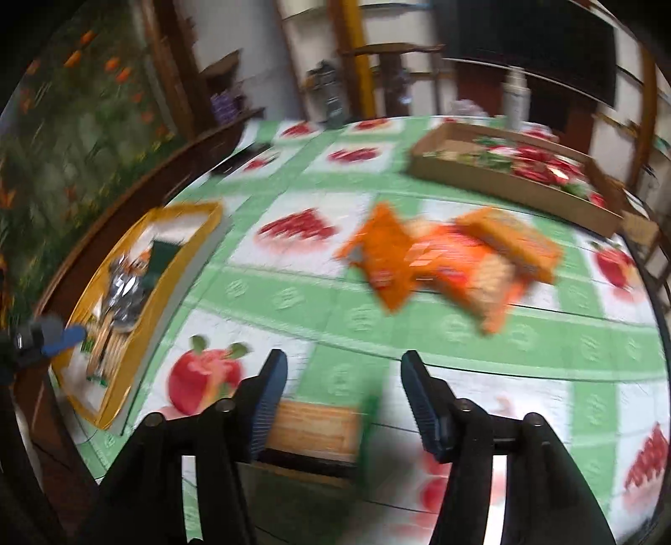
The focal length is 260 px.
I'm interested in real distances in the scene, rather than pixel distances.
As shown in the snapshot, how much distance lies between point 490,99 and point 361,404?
1734 millimetres

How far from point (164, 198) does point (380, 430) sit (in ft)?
4.58

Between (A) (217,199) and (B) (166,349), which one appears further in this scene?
(A) (217,199)

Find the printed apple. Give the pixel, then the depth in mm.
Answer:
(201,377), 180 mm

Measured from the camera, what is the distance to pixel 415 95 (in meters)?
0.90

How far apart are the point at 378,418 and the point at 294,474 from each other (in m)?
0.06

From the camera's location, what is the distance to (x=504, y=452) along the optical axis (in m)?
0.06

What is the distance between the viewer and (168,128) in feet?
3.21

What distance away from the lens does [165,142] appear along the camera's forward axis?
981 mm

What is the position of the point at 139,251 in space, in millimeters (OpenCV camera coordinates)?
(-331, -61, 322)

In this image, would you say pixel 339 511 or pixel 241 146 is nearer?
pixel 339 511

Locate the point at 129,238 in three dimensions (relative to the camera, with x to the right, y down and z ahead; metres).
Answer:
(-0.339, -0.080, 0.303)

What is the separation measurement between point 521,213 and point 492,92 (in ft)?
4.85

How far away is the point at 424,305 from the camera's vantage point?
0.19 m

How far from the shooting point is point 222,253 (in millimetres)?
280

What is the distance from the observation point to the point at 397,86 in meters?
0.84

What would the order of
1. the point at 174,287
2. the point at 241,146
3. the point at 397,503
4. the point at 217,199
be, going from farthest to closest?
the point at 241,146 > the point at 217,199 > the point at 174,287 > the point at 397,503

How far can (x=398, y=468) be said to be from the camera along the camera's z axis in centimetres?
12.2
